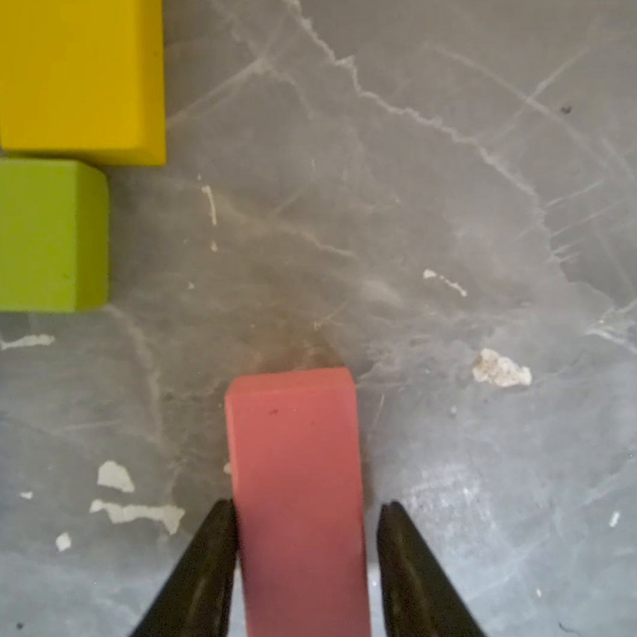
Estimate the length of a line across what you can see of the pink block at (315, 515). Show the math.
True span ≈ 2.7 cm
Edges: (238, 523), (363, 511)
Span in the image = sqrt((363 - 238)^2 + (523 - 511)^2) = 126 px
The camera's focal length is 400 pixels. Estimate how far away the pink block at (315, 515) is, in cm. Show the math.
Depth = focal length * true span / span in the image = 400 * 2.7 / 126 = 8.6 cm
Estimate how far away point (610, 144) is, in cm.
9.7
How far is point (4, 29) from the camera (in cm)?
8.1
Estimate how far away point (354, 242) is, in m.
0.098
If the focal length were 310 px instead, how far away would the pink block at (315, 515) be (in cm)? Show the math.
Depth = focal length * true span / span in the image = 310 * 2.7 / 126 = 6.6 cm
